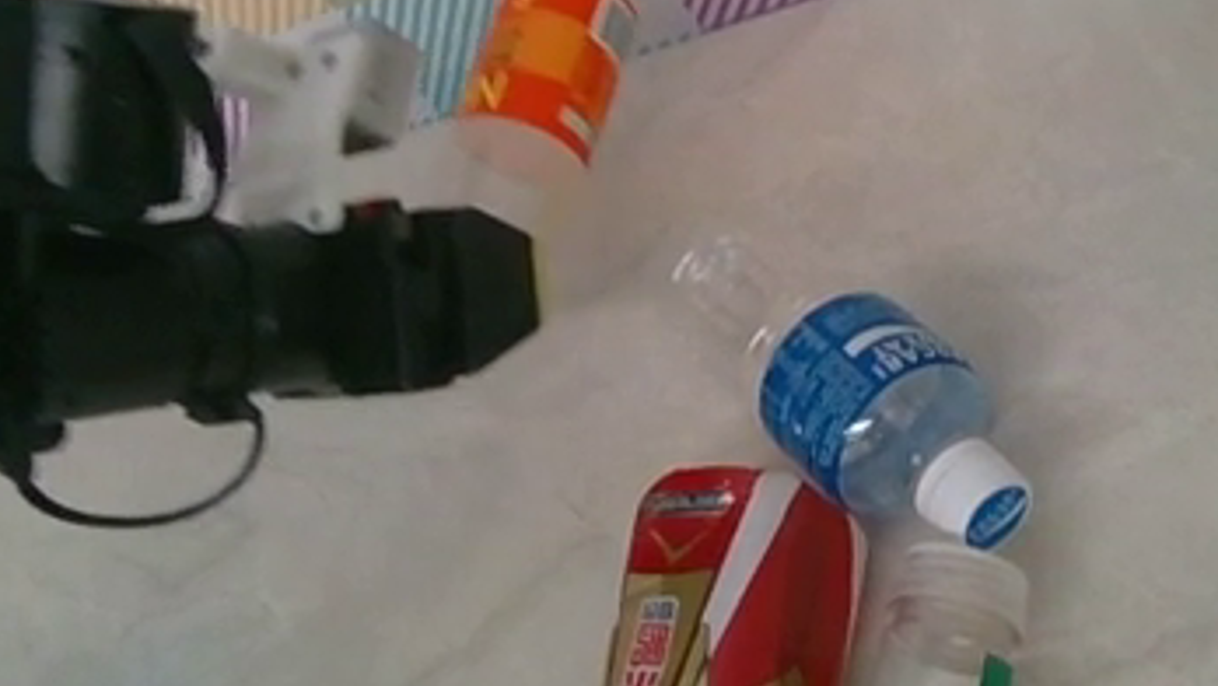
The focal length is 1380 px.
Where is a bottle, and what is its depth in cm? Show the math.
Location: (866, 397)
Edges: (788, 455), (922, 322)
Apparent size = √((922 − 788)² + (455 − 322)²) = 189 px
Physical size ≈ 6.2 cm
Depth = focal length × physical size / apparent size = 1380 × 6.2 / 189 = 45.3 cm
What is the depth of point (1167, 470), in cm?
43.7
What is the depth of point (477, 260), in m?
0.47
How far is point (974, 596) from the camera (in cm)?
39.7
